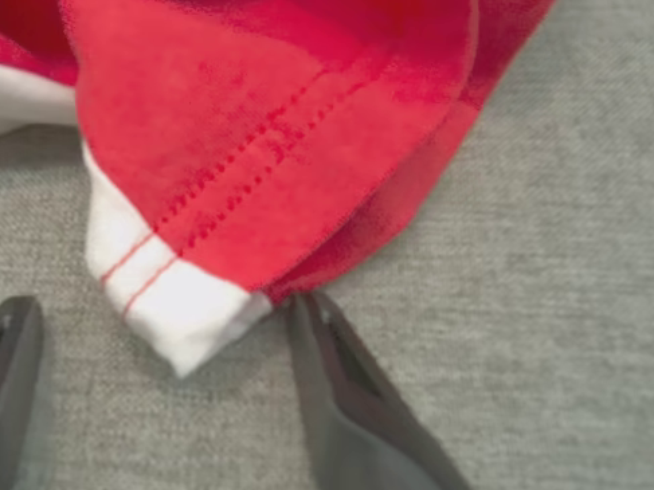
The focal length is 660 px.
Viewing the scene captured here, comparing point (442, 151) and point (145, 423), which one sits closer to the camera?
point (145, 423)

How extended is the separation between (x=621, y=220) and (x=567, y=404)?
1.37 inches

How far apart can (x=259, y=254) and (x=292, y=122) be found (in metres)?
0.021

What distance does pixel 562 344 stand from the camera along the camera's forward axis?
0.107 metres

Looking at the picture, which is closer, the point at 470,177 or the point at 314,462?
the point at 314,462

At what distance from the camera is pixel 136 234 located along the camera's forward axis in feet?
0.296

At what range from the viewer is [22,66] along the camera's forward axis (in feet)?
0.327

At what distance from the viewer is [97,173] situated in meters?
0.091

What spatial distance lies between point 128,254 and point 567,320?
0.065 m

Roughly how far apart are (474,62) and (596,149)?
2.6 centimetres

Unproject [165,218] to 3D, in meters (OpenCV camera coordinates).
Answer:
(-0.022, -0.004, 0.092)

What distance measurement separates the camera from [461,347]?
105 millimetres

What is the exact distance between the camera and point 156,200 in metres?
0.092

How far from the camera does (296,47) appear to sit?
108mm

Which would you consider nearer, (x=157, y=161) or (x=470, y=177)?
(x=157, y=161)

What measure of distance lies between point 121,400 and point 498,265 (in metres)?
0.062

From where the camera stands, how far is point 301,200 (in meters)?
0.097

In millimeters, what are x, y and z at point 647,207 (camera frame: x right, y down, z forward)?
(49, -6, 123)

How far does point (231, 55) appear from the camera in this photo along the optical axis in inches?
3.98

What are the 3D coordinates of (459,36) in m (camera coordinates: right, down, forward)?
(0.019, -0.031, 0.109)
